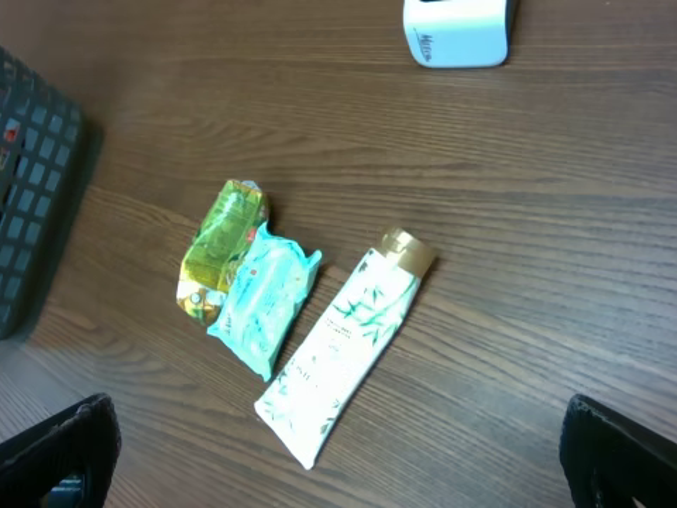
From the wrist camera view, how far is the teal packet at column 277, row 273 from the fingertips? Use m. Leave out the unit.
0.339
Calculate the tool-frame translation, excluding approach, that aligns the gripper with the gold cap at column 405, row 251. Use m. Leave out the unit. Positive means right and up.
0.052, -0.079
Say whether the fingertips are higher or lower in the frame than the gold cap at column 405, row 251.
lower
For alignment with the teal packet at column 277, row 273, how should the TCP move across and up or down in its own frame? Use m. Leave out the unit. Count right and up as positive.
-0.058, -0.125
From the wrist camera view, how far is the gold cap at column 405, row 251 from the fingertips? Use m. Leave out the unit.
0.275
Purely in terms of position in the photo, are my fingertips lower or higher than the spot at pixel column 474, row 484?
higher
